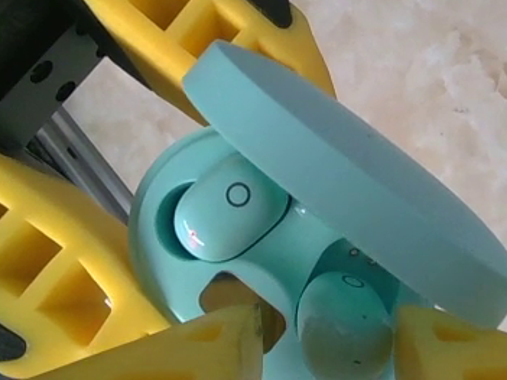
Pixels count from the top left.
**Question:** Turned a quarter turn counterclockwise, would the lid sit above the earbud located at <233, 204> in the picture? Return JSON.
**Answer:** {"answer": "yes"}

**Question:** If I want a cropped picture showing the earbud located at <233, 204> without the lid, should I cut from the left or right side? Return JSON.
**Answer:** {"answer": "right"}

